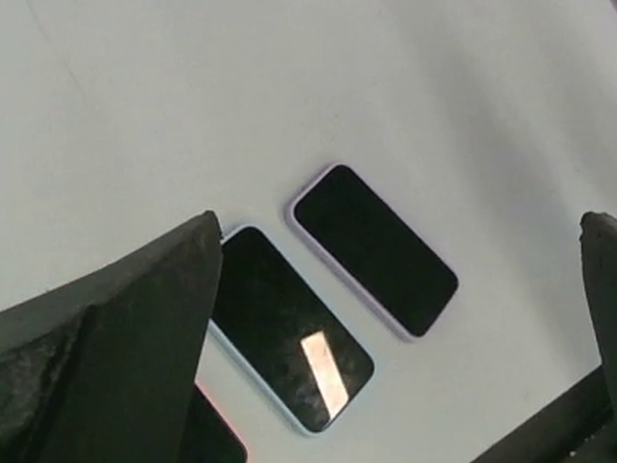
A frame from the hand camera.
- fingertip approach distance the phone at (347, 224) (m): 0.196
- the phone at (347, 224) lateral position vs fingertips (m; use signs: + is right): -0.044
